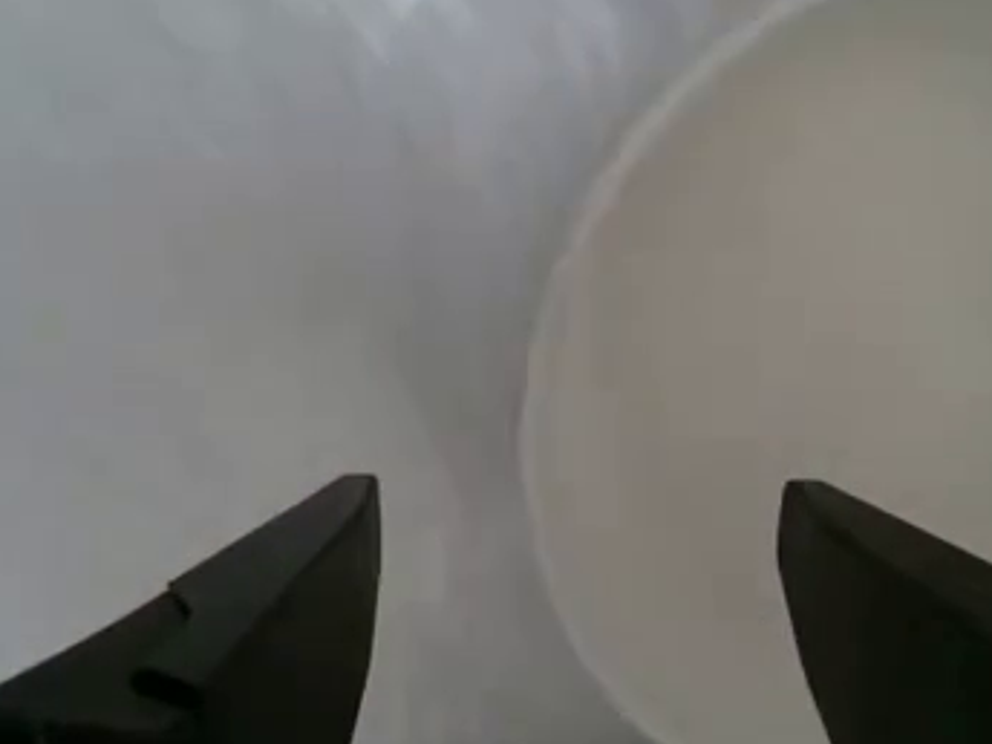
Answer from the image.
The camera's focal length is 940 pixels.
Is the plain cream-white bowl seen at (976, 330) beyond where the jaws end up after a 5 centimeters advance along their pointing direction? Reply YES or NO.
YES
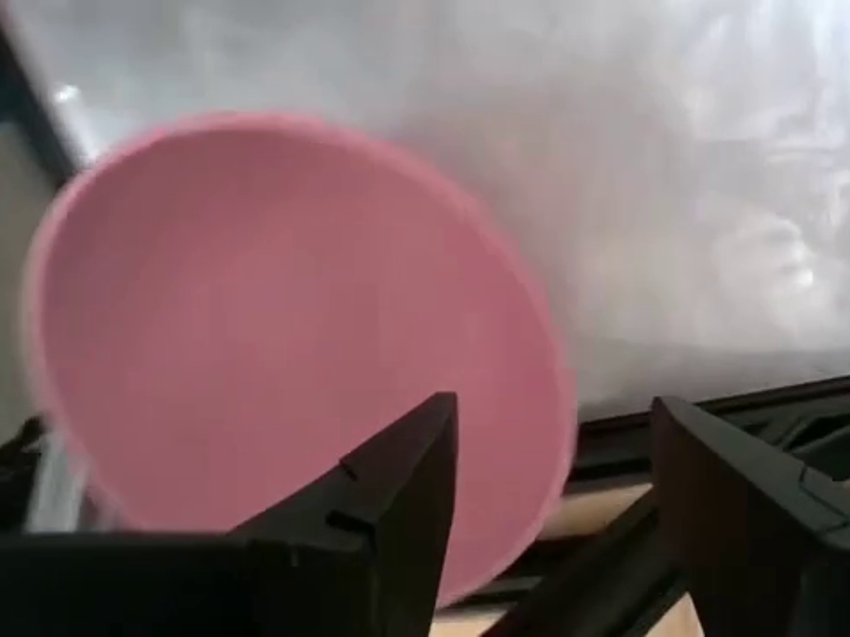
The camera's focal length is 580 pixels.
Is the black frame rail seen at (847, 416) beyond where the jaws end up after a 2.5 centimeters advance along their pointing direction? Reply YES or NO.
YES
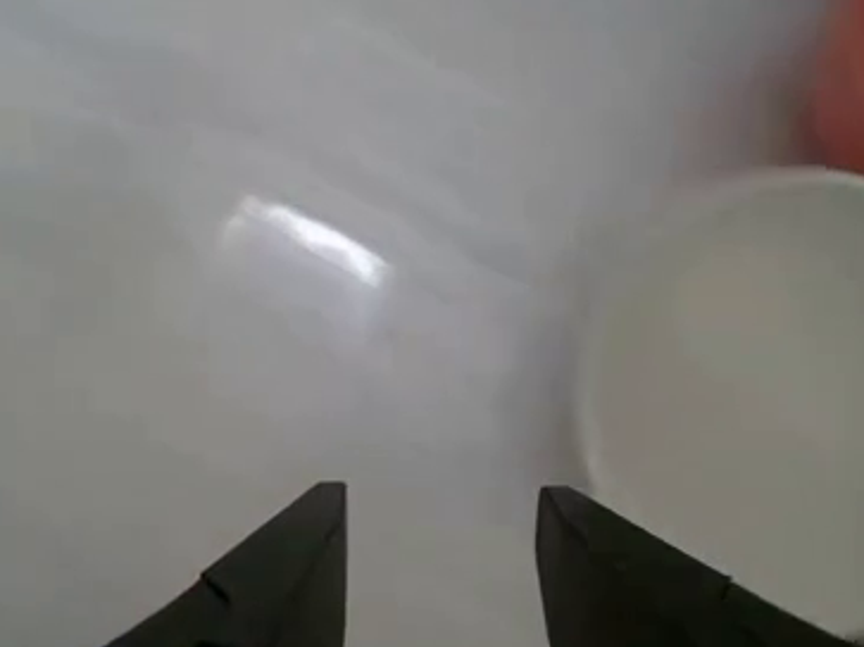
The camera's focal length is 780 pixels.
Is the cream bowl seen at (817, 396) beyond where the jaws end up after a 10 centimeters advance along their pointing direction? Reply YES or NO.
YES
